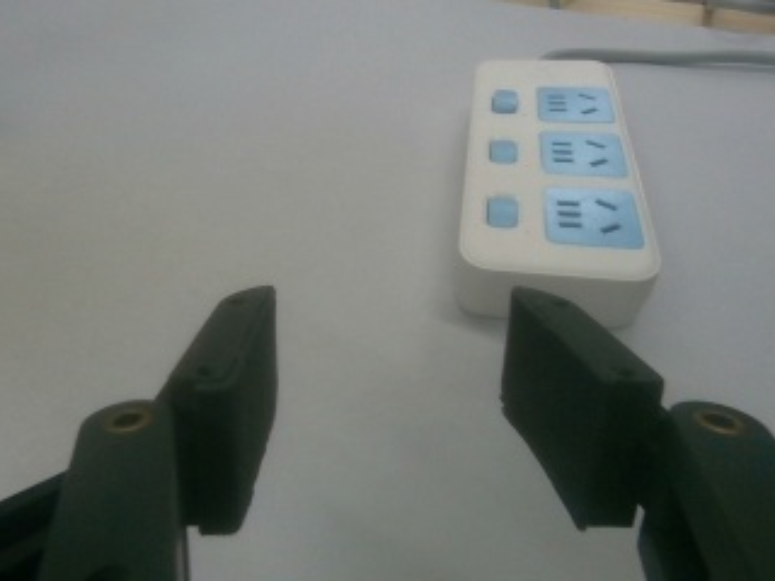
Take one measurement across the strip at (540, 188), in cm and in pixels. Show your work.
Actual size ≈ 7.2 cm
Endpoints: (463, 181), (646, 199)
Size in the image = √((646 - 463)² + (199 - 181)²) = 184 px
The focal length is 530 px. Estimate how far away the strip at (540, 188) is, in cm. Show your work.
Distance from the camera = focal length · actual size / size in the image = 530 · 7.2 / 184 = 20.7 cm
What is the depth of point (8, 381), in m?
0.208
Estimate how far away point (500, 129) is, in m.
0.248
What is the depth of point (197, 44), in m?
0.411
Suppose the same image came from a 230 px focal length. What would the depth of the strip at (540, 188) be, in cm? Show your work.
Distance from the camera = focal length · actual size / size in the image = 230 · 7.2 / 184 = 9.0 cm
